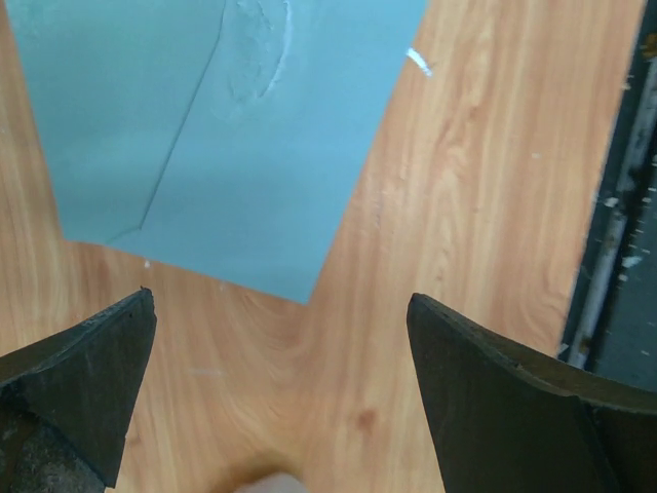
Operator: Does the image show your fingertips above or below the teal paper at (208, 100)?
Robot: below
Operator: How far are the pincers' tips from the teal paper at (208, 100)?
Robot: 10.6 centimetres
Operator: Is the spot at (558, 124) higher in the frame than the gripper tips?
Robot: yes
